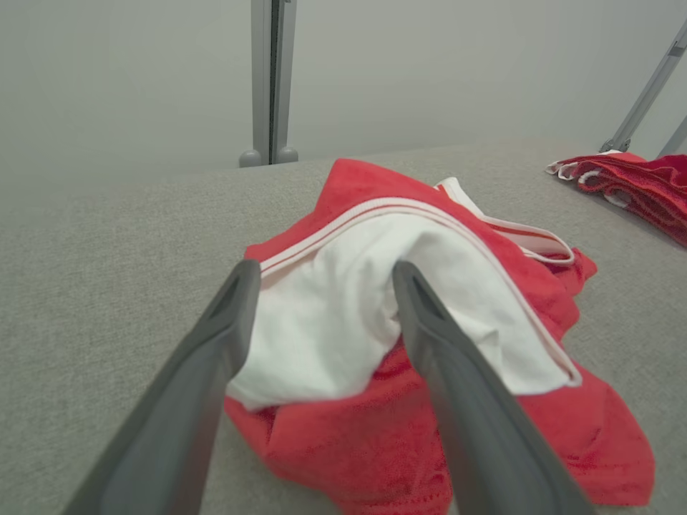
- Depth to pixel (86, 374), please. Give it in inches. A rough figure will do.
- 6 in
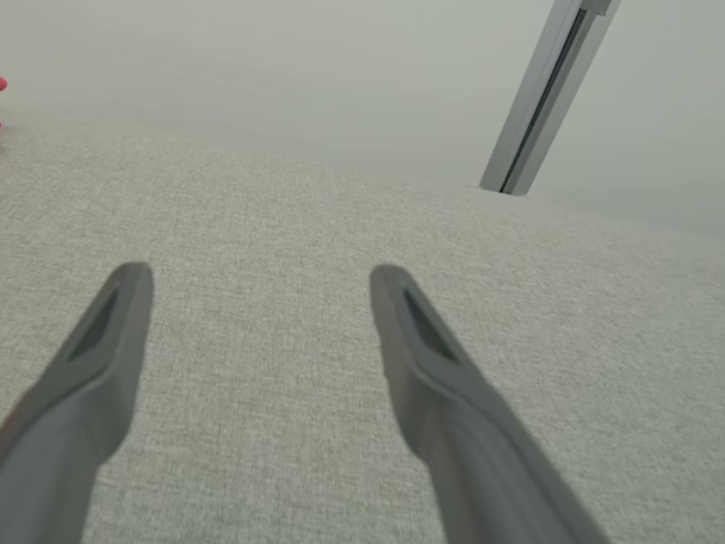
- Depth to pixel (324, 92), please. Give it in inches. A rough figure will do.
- 27 in
